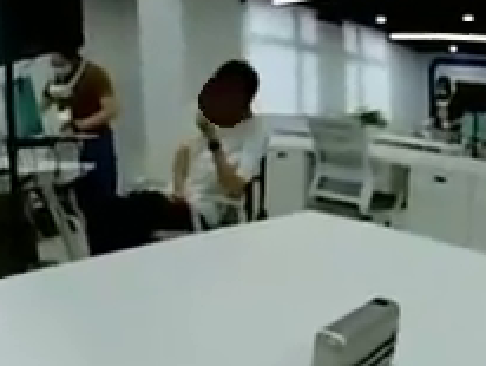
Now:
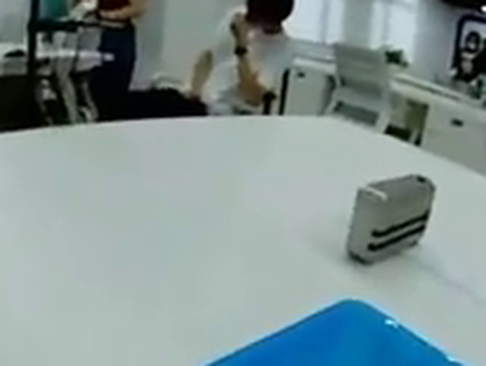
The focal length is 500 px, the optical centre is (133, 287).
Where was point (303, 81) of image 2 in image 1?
[283, 161]
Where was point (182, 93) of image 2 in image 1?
[166, 195]
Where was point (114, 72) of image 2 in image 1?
[97, 179]
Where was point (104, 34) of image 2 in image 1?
[82, 145]
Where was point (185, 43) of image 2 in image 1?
[163, 137]
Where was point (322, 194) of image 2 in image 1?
[293, 320]
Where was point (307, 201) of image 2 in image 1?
[277, 333]
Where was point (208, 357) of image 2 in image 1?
out of view
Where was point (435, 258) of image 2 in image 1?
out of view
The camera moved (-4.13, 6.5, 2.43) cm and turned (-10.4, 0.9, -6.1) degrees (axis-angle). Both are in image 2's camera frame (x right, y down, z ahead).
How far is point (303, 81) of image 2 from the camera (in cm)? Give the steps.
Match in image 1: (283, 161)
Lens distortion: too large to triangulate
Estimated depth ≈ 291.4 cm
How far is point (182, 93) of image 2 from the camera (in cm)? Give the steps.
Match in image 1: (166, 195)
Lens distortion: too large to triangulate
Estimated depth ≈ 213.9 cm
